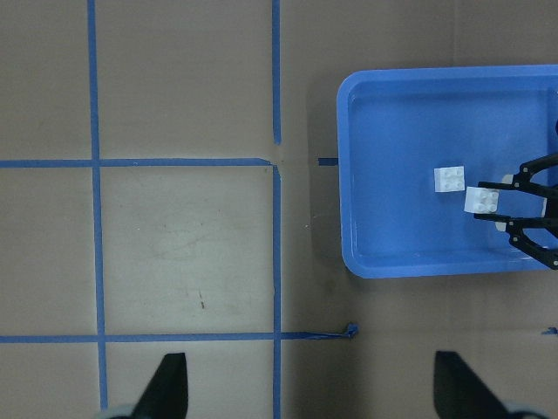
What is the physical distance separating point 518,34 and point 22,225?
0.71m

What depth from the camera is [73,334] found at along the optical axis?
0.55 metres

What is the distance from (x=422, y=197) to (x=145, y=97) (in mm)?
396

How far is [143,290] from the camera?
55.0cm

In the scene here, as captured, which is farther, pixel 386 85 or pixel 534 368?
pixel 534 368

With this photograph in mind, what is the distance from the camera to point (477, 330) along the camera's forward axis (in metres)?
0.57

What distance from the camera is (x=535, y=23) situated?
0.54 metres

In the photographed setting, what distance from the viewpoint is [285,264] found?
552 millimetres

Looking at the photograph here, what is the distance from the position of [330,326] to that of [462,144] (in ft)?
1.01

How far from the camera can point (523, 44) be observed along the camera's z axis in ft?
1.77

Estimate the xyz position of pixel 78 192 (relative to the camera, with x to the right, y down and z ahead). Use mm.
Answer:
(-273, -22, 539)

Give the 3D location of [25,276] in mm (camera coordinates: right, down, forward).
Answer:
(-348, 91, 544)

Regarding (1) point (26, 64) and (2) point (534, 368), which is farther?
(2) point (534, 368)

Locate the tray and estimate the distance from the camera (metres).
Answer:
(392, 175), 0.547 metres

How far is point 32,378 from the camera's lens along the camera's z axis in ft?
1.81

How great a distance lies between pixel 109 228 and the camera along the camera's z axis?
54.3 centimetres

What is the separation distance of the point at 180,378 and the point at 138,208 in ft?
1.44
